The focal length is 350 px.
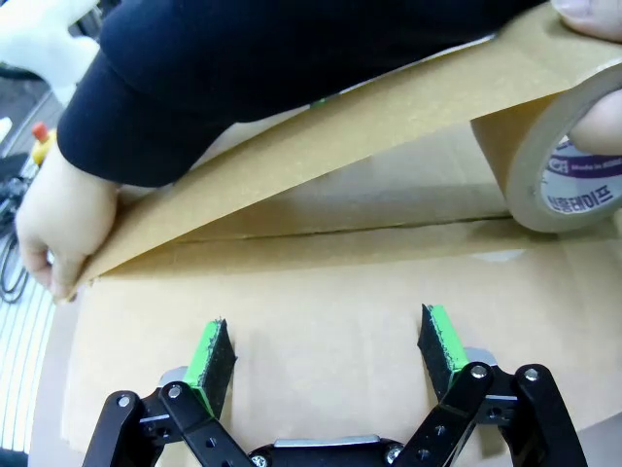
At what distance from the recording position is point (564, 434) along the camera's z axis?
0.205ft

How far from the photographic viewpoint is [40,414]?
22.8 cm

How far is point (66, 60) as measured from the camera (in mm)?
406

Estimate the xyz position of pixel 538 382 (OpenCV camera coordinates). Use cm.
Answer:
(6.5, 4.1, 8.2)

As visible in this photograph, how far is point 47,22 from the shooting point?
33.7 cm

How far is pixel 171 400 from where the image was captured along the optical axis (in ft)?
0.297

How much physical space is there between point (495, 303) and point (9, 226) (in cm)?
80.1

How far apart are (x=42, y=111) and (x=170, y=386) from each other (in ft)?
10.142

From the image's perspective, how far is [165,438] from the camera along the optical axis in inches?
3.48

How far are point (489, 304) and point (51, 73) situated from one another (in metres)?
0.633

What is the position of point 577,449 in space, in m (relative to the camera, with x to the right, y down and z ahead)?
(0.072, 0.056, 0.063)

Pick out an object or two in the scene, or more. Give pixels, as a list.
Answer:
- tape roll (554,165)

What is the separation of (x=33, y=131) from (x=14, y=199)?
16.6 centimetres

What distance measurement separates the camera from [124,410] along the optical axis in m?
0.084

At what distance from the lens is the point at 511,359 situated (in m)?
0.127
